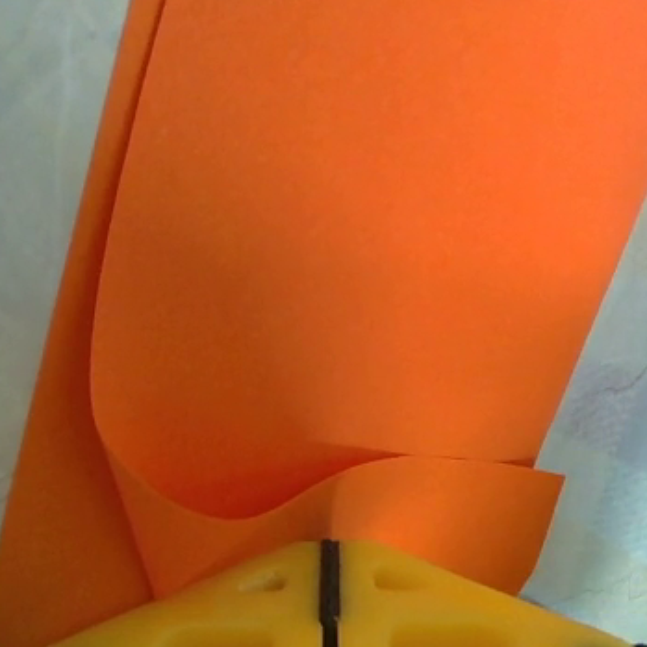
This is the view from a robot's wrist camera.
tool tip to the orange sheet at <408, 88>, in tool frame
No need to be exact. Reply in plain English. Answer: 1 centimeter right, 6 centimeters up and 1 centimeter forward, relative to the hand.
